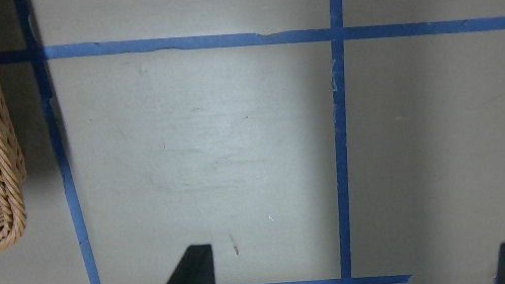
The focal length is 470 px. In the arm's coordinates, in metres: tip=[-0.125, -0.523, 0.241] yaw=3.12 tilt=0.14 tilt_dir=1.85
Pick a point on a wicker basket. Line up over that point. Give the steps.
Wicker basket: at (7, 220)
Spot straight below the gripper: (328, 87)
Gap right in the picture ~ -0.239 m
Gap up in the picture ~ -0.076 m
Picture right, in the arm's axes = (cos(yaw), sin(yaw)) = (cos(3.12), sin(3.12)) = (-1.000, 0.022)
Picture up, in the arm's axes = (-sin(yaw), cos(yaw)) = (-0.022, -1.000)
Move = gap right * picture right + gap up * picture up = -0.239 * (-1.000, 0.022) + (-0.076) * (-0.022, -1.000) = (0.241, 0.071) m
New position = tip + move = (-0.125, -0.523) + (0.241, 0.071) = (0.116, -0.452) m
Distance to move = sqrt(0.241**2 + 0.071**2) = 0.251 m
Lined up before the move (within 0.02 m)? 0.251 >= 0.02, so no
